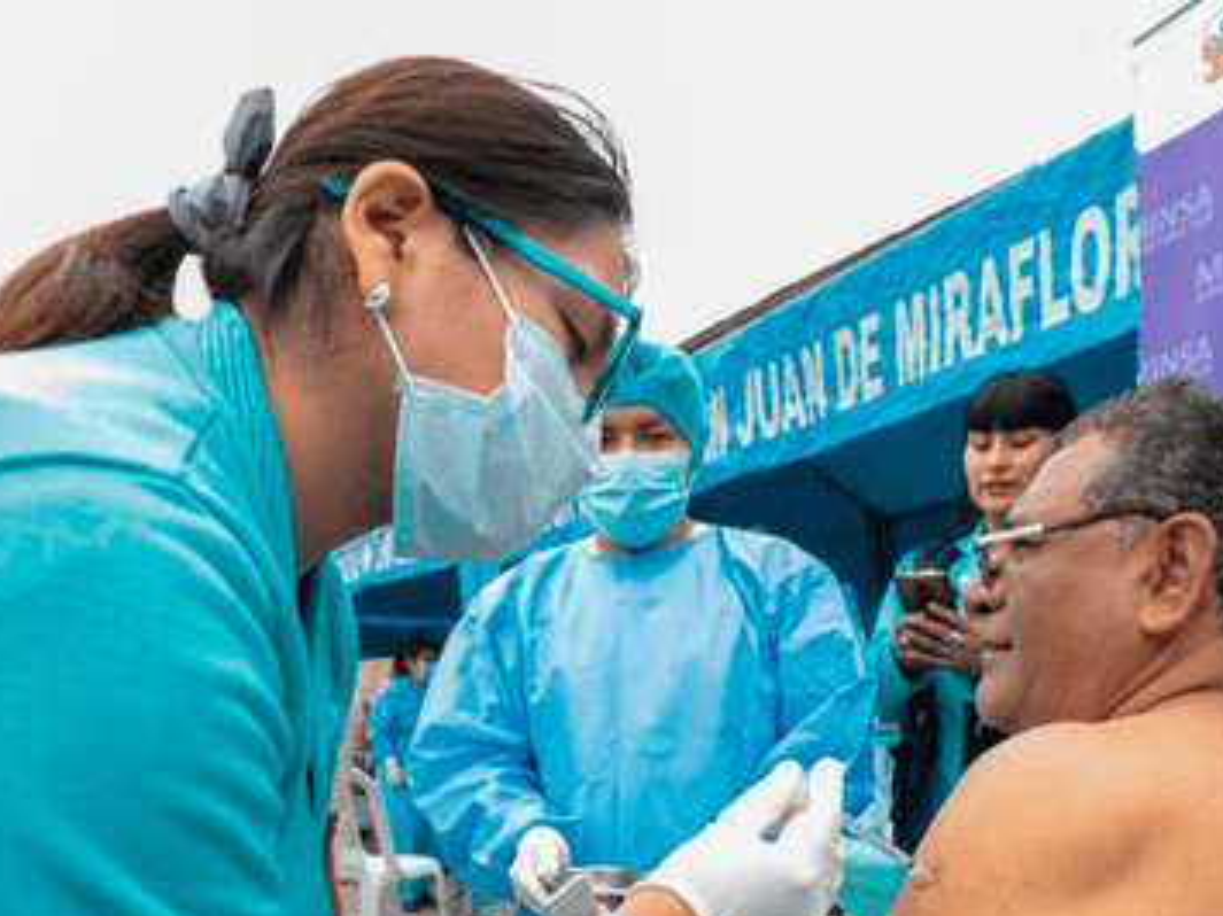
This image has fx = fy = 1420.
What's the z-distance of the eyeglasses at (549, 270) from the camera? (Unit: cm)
62.1 cm.
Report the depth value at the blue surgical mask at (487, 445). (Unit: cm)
63.5 cm.
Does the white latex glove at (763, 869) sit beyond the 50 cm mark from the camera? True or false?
True.
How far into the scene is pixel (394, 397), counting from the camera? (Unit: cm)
60.3 cm.
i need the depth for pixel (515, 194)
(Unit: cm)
60.7 cm.
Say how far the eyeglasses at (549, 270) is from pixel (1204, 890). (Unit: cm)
41.1 cm.
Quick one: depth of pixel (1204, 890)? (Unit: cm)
65.7 cm.
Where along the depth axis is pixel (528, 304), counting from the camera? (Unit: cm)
62.3 cm.
